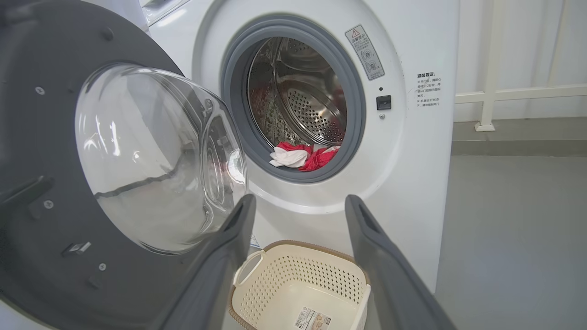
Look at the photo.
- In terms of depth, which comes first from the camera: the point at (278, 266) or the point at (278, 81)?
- The point at (278, 266)
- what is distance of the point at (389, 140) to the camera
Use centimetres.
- About 36.4 centimetres
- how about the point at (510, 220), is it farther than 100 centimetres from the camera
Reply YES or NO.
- NO
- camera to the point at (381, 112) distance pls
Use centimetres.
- About 35.1 centimetres
